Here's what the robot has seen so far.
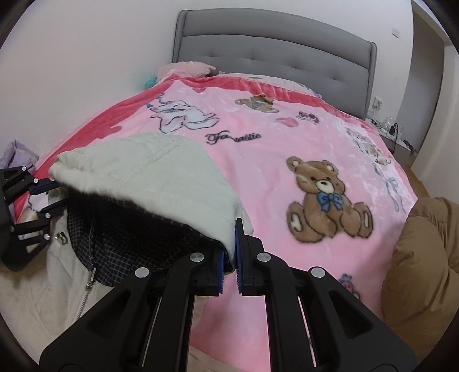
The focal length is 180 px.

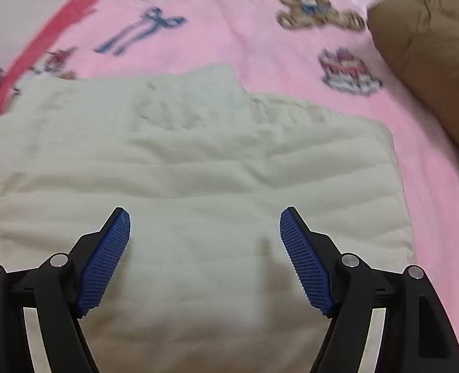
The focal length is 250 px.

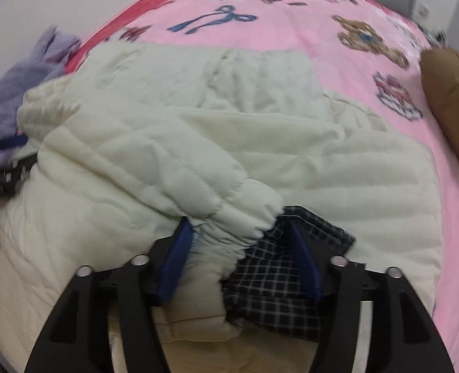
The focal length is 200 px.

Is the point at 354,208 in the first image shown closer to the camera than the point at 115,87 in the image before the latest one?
No.
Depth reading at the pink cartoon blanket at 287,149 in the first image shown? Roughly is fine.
16 in.
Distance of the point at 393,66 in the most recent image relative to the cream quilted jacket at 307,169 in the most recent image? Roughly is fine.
14 in.
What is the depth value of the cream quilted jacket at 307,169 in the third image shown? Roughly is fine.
5 in.
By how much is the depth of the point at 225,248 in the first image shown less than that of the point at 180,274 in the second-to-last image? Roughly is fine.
2 in.
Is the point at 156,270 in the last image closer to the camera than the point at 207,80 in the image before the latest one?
Yes.
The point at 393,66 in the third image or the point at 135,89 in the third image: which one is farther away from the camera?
The point at 393,66 in the third image.
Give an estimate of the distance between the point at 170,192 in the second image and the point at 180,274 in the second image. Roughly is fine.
2 in.
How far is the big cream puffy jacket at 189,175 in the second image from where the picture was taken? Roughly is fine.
7 in.
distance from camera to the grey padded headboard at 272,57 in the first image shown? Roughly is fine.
37 in.
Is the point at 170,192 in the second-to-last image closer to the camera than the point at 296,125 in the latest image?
No.
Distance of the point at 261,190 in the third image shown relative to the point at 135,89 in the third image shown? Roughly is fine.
5 in.
